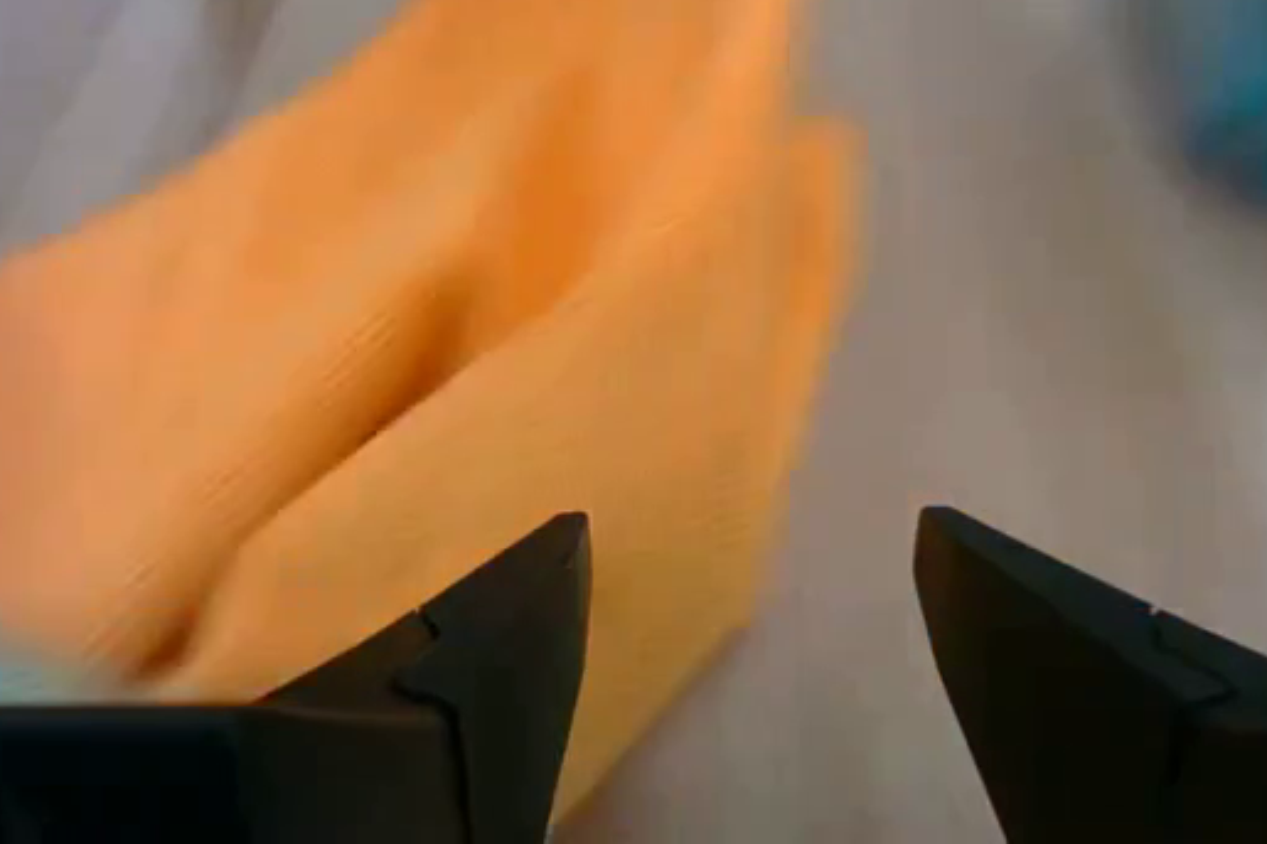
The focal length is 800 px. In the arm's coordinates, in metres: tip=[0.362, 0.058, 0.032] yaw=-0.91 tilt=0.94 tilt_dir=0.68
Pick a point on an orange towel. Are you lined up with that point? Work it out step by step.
Orange towel: pixel (345, 390)
Spot straight below the gripper: (739, 638)
Gap right in the picture ≈ -0.078 m
Gap up in the picture ≈ 0.046 m
Picture right, in the arm's axes = (cos(yaw), sin(yaw)) = (cos(-0.91), sin(-0.91)) = (0.614, -0.790)
Picture up, in the arm's axes = (-sin(yaw), cos(yaw)) = (0.790, 0.614)
Move = gap right × picture right + gap up × picture up = -0.078 × (0.614, -0.790) + 0.046 × (0.790, 0.614) = (-0.012, 0.090) m
New position = tip + move = (0.362, 0.058) + (-0.012, 0.090) = (0.350, 0.148) m
Length of the move = √((-0.012)² + 0.090²) = 0.091 m
Lined up (within 0.02 m)? 0.091 ≥ 0.02, so no
